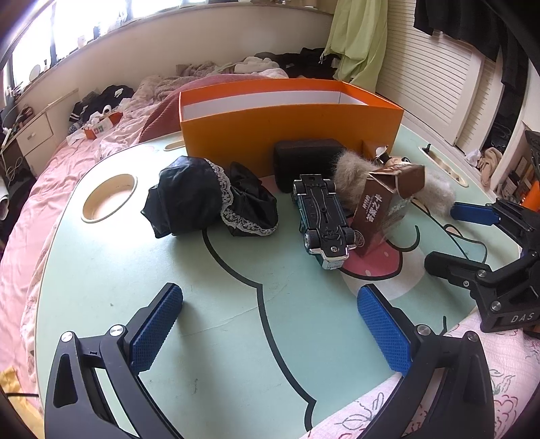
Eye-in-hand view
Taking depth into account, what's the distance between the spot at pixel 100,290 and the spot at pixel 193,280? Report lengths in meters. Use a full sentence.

The distance from the spot at pixel 100,290 to the spot at pixel 193,280 is 0.076 m.

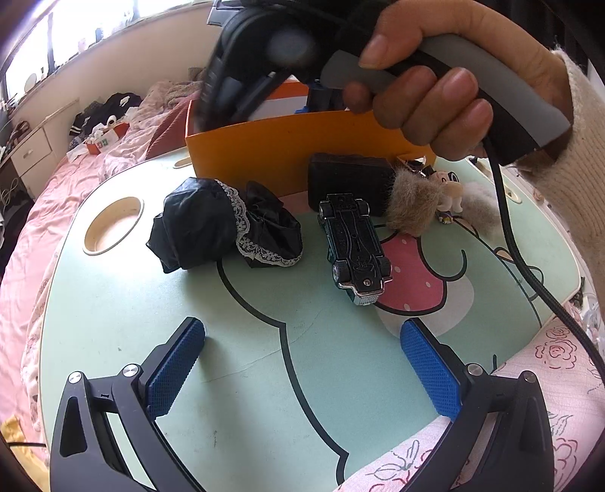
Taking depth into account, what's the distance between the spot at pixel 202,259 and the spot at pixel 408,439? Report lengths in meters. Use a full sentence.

The distance from the spot at pixel 202,259 to the spot at pixel 408,439 is 0.141 m.

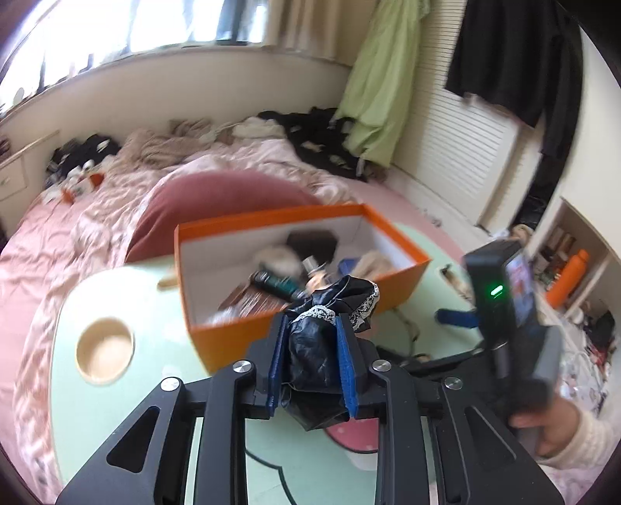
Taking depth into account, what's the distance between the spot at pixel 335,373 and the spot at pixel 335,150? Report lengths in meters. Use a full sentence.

The distance from the spot at pixel 335,373 to the spot at pixel 335,150 is 1.249 m.

